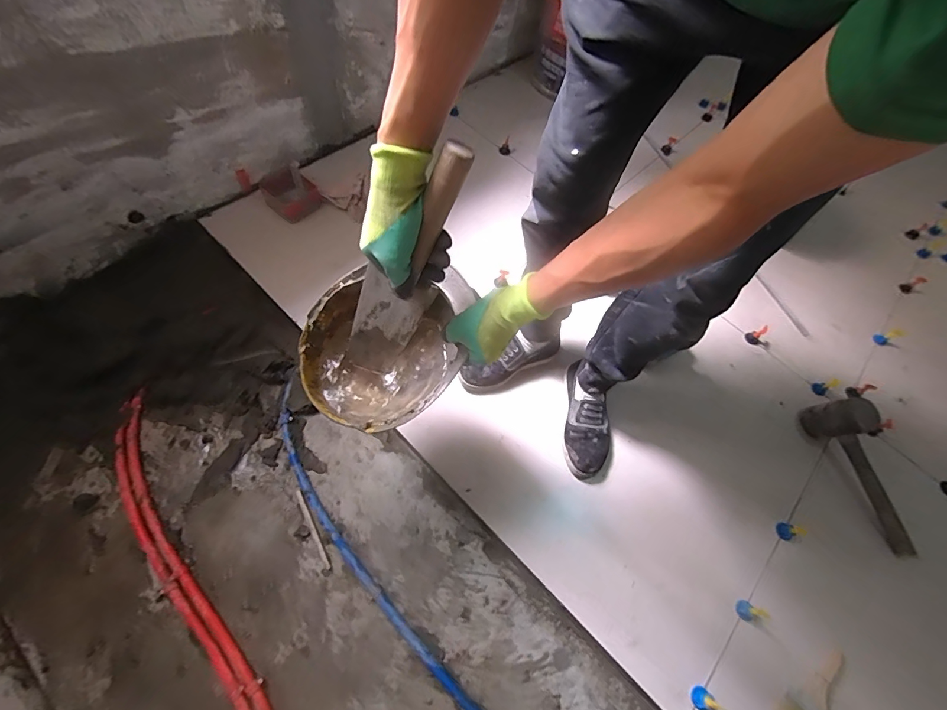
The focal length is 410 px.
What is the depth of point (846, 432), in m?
0.84
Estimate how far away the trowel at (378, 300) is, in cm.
50.7
